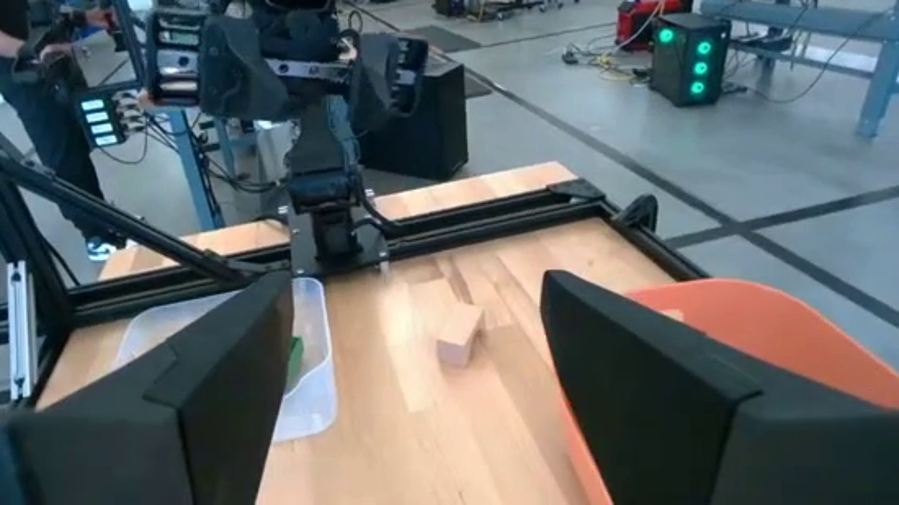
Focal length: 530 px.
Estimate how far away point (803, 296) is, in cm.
166.0
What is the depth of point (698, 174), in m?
2.45
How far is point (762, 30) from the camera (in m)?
3.38
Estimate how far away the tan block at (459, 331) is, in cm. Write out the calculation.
Physical size ≈ 6.7 cm
Endpoints: (448, 365), (468, 304)
Size in pixels = sqrt((468 - 448)^2 + (365 - 304)^2) = 64 px
Depth = focal length * physical size / size in pixels = 530 * 6.7 / 64 = 55.5 cm
